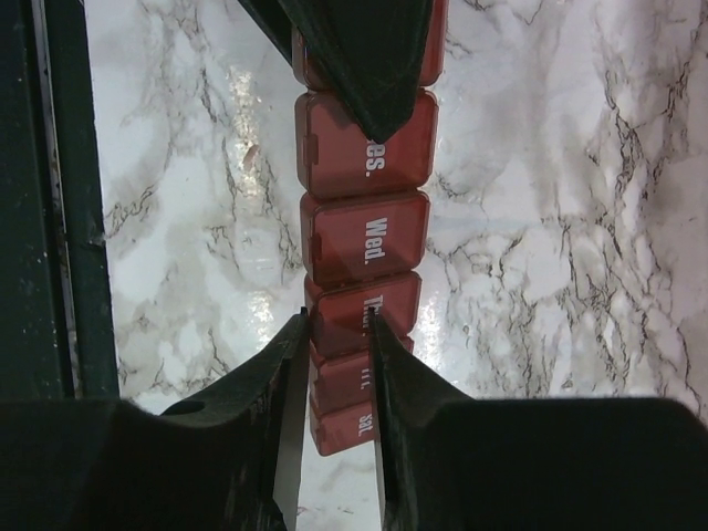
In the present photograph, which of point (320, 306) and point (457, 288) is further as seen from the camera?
point (457, 288)

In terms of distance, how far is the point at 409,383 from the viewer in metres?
0.088

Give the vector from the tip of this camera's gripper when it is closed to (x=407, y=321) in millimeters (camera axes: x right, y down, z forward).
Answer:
(24, 0, 9)

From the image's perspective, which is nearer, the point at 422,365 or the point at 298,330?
the point at 422,365

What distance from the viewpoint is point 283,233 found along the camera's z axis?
25.4cm

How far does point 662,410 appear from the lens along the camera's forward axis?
33 mm

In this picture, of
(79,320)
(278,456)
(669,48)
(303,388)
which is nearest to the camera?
(278,456)

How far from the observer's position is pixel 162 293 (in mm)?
260

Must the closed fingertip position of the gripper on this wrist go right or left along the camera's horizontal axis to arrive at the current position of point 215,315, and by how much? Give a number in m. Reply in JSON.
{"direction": "left", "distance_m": 0.079}

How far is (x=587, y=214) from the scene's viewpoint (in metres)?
0.247

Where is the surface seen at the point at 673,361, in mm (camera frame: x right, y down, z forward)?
(187, 55, 254)

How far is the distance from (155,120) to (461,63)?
0.583 feet

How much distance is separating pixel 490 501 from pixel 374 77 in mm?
98

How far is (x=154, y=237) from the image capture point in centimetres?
25.7

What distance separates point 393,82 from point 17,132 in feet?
0.849

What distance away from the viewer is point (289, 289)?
0.257 m

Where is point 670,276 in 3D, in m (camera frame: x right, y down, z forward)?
(0.182, 0.005, 0.249)

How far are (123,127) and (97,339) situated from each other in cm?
13.1

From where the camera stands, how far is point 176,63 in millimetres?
246

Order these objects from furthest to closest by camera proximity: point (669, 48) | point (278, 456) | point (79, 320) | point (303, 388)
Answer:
point (79, 320) → point (669, 48) → point (303, 388) → point (278, 456)

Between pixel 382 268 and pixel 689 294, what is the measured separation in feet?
0.702

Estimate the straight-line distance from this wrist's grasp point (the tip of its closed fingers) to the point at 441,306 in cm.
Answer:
12.0

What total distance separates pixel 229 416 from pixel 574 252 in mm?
235

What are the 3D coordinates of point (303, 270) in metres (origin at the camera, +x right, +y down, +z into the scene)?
(-0.031, 0.002, 0.256)

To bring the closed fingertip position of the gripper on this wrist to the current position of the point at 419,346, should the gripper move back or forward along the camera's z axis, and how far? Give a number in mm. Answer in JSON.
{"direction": "forward", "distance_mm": 109}

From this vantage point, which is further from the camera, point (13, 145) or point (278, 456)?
point (13, 145)

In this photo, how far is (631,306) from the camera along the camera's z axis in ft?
0.826
